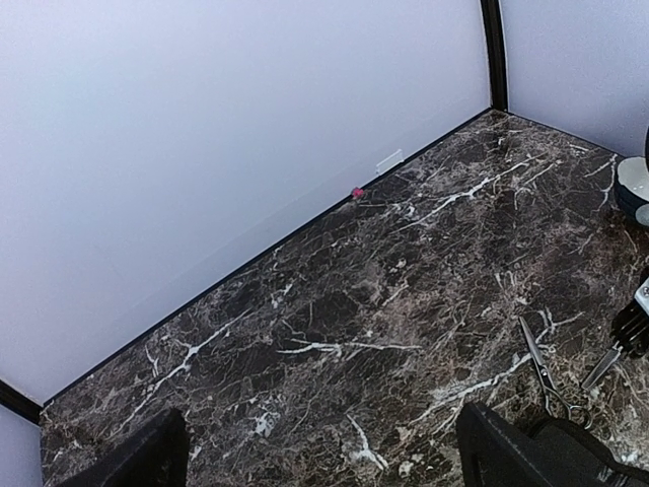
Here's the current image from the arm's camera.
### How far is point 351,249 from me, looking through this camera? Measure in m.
Roughly 0.499 metres from the viewpoint.

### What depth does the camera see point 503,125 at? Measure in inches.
Its depth is about 24.0 inches.

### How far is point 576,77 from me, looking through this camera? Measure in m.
I'd say 0.503 metres.

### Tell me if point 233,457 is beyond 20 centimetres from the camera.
Yes

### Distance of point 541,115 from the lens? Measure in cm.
About 63.9 centimetres from the camera.

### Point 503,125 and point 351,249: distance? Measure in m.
I get 0.428 metres.

